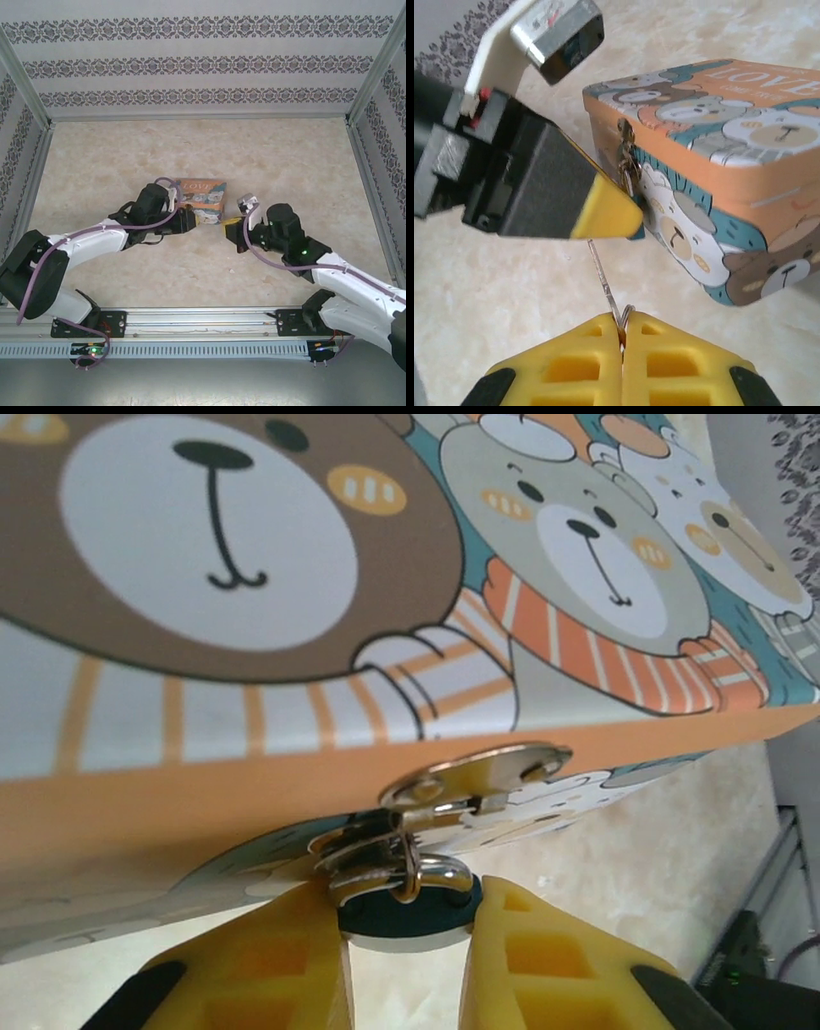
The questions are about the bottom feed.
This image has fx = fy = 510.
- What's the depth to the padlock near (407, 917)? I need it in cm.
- ~7.8 centimetres
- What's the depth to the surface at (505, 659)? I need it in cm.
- ~4.6 centimetres
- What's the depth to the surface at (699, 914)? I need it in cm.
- ~38.3 centimetres
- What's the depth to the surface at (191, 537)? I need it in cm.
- ~3.9 centimetres
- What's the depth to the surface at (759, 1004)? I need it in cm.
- ~34.8 centimetres
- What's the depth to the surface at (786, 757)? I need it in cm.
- ~57.4 centimetres
